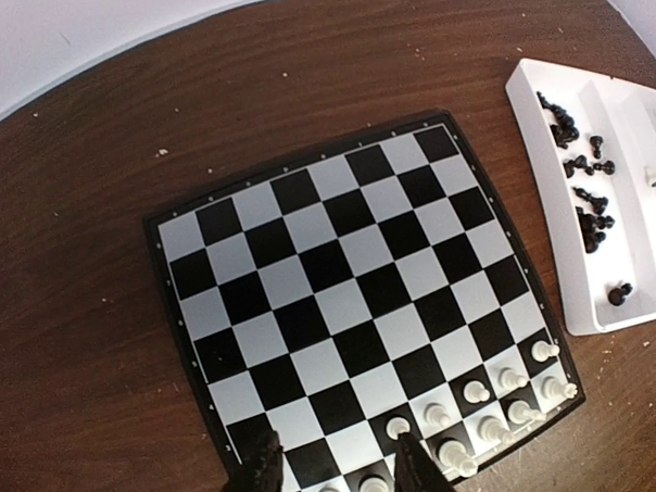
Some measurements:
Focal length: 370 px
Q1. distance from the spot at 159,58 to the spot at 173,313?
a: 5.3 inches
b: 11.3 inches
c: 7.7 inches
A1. b

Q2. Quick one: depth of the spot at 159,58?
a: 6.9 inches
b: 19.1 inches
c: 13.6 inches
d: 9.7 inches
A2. c

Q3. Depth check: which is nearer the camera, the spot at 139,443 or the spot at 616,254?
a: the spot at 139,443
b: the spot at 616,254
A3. a

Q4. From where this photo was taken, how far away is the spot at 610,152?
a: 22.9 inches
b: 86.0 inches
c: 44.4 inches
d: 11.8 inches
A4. d

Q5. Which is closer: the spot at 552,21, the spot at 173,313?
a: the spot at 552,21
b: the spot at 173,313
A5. b

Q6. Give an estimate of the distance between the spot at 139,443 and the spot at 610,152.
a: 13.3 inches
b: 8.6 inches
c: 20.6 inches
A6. c

